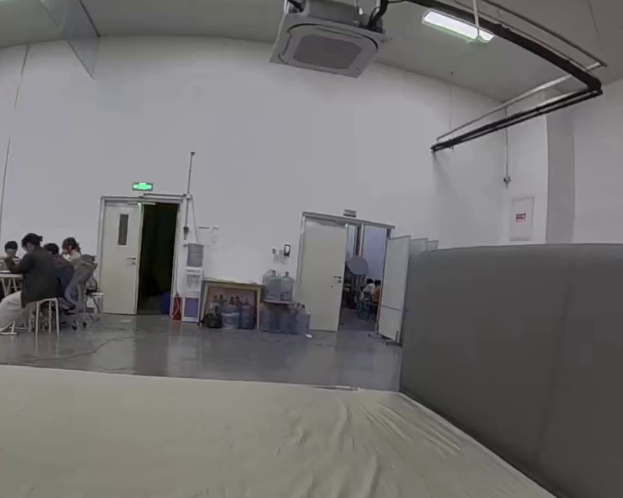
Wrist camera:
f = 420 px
The surface at (551, 428) vs the surface at (402, 312): is the first one farther from the camera? Yes or no? No
Report the depth value at the surface at (45, 198). Use a full sentence. The z-distance from the camera to the surface at (45, 198) is 6.56 metres.
Which one is deeper in the image, the surface at (236, 170) or the surface at (258, 425)? Use a full sentence. Of the surface at (258, 425) and the surface at (236, 170), the camera is farther from the surface at (236, 170).
i need the depth for the surface at (135, 78)
Use a full sentence. Looking through the camera, the surface at (135, 78) is about 7.09 metres away.
For the log: distance between the surface at (402, 312) and the surface at (45, 198)? Use a full sentence. distance from the surface at (402, 312) to the surface at (45, 198) is roughly 6.58 metres
